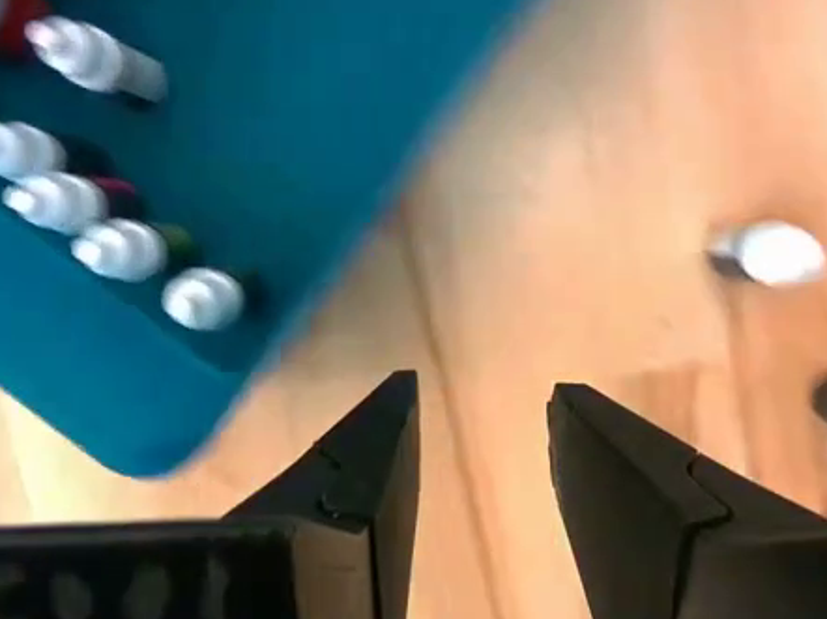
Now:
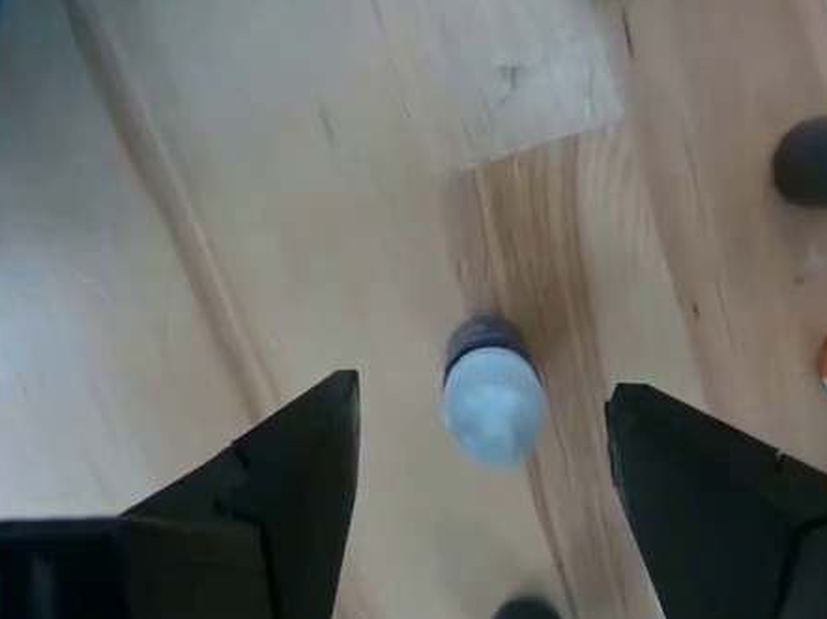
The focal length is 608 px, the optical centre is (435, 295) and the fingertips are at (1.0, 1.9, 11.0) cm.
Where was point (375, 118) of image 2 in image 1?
[584, 336]
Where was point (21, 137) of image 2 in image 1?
[360, 317]
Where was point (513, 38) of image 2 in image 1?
[671, 305]
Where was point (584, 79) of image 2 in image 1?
[708, 334]
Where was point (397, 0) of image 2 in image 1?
[608, 274]
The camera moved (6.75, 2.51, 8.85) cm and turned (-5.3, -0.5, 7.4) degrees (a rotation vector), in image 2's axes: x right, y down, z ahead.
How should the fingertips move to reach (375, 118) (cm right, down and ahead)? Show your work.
Match in image 1: (584, 336)
Lens distortion: small
Corrected for the turn = (584, 336) rotated by (5.3, 0.5, -7.4) degrees = (590, 260)
Parallax in x = 590 − 375 = 215 px
Pixels from centre = 590 − 435 = 155 px
Depth = (focal length × move right − pixels from centre × move ahead) / parallax = (608 × 6.75 − 155 × 8.85) / 215 = (4104 − 1371.75) / 215 = 2732.25 / 215 = 12.7 cm
Right of the camera = (x − centre x) × depth / focal length = (375 − 435) × 12.7 / 608 = -1.3 cm
Down from the camera = (y − centre y) × depth / focal length = (118 − 295) × 12.7 / 608 = -3.7 cm
Offset = (right, down, depth) − fingertips = (-1.3, -3.7, 12.7) − (1.0, 1.9, 11.0) = (-2.3, -5.6, 1.7) cm
Would closing now pinch that exact spot? no
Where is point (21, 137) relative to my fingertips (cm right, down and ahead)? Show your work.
Match in image 1: (360, 317)
Lens distortion: small
Corrected for the turn = (360, 317) rotated by (5.3, 0.5, -7.4) degrees = (365, 270)
Parallax in x = 365 − 21 = 344 px
Pixels from centre = 365 − 435 = -70 px
Depth = (focal length × move right − pixels from centre × move ahead) / parallax = (608 × 6.75 − (-70) × 8.85) / 344 = (4104 − (-619.5)) / 344 = 4723.5 / 344 = 13.7 cm
Right of the camera ≈ -9.5 cm
Down from the camera ≈ -3.6 cm
Offset = (right, down, depth) − fingertips = (-9.5, -3.6, 13.7) − (1.0, 1.9, 11.0) = (-10.5, -5.5, 2.7) cm
Would closing now pinch that exact spot? no
